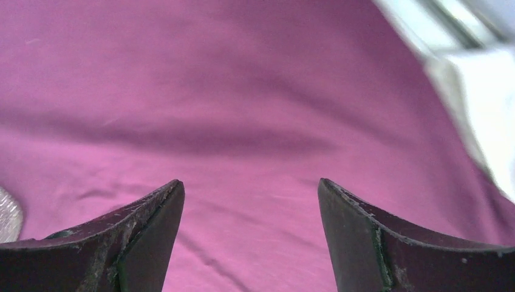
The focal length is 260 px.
* **Euclidean distance to the white cloth located at <470, 74> from fingertips:** 14.9 cm.
* **side offset the purple cloth located at <243, 97>:** Left by 0.6 cm.
